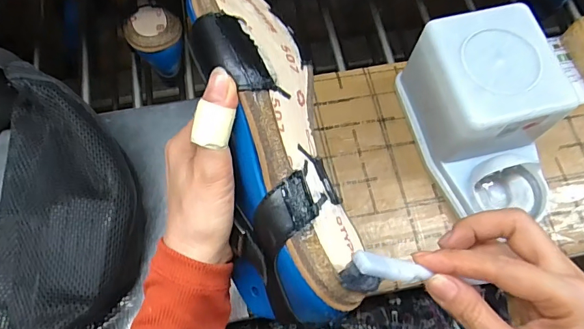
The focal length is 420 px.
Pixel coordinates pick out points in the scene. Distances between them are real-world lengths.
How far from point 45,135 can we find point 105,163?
7.4 centimetres

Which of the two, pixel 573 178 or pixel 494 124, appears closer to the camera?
pixel 494 124

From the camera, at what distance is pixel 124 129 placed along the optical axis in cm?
45.1

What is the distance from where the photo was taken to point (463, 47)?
359 millimetres

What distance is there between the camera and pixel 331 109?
451 millimetres

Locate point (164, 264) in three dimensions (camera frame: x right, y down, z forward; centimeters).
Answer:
(-7.5, 5.8, 24.4)

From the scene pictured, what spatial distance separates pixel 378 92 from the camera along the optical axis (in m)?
0.461

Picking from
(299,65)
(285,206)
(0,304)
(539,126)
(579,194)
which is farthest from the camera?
(579,194)

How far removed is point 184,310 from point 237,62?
0.482ft

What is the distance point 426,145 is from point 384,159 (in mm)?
43

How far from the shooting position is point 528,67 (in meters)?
0.354

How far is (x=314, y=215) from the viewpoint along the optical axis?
0.241 m

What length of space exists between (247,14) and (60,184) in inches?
8.25

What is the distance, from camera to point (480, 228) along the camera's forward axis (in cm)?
25.0

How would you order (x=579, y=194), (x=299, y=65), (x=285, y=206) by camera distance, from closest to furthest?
(x=285, y=206) → (x=299, y=65) → (x=579, y=194)

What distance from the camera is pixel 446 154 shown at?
15.39 inches

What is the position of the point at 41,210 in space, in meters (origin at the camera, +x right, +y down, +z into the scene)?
(-0.202, 0.037, 0.332)

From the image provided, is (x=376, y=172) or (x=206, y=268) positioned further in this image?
(x=376, y=172)

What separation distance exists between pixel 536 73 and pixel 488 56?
0.039 metres

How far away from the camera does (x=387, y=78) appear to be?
0.467 m

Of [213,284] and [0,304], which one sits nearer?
[213,284]

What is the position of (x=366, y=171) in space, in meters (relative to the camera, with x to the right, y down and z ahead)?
(0.075, 0.006, 0.428)

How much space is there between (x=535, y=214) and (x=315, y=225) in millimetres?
262
